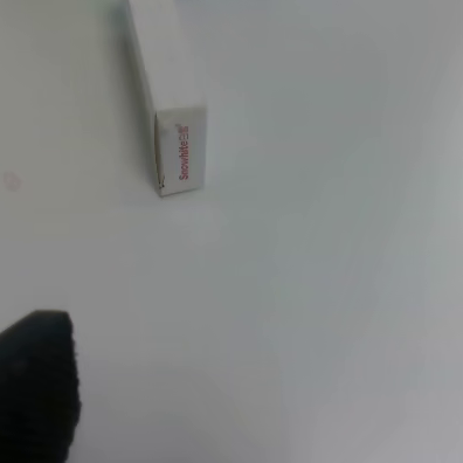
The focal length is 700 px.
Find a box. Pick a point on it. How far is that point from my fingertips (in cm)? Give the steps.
Where the fingertips would meet: pixel (357, 368), depth ≈ 12.0 cm
Box: pixel (174, 99), depth ≈ 38.7 cm
Forward = object depth - fingertip depth = 38.7 - 12.0 = 26.7 cm
Right of the fingertips ≈ -9.0 cm
Down from the fingertips ≈ -7.9 cm
Straight-line distance = sqrt(forward^2 + right^2 + down^2) = sqrt(26.7^2 + (-9.0)^2 + (-7.9)^2) = 29.3 cm
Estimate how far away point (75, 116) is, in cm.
47.7
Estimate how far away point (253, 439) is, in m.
0.355
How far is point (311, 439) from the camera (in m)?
0.356
